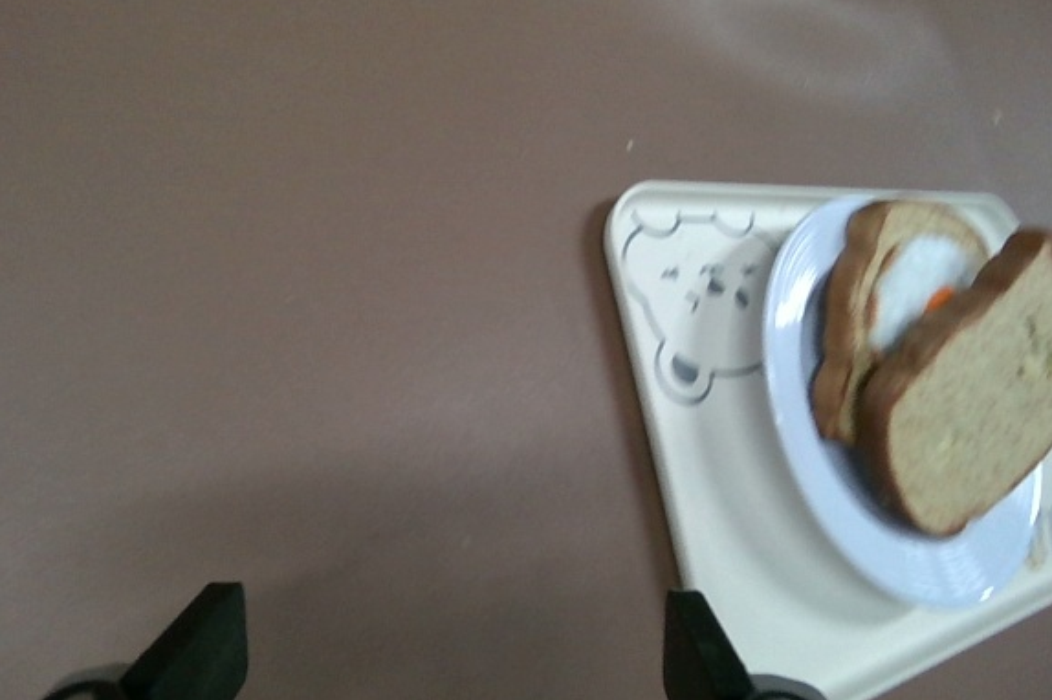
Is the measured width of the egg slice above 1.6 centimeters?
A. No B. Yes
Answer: B
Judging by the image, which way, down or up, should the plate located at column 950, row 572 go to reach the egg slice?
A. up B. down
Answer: A
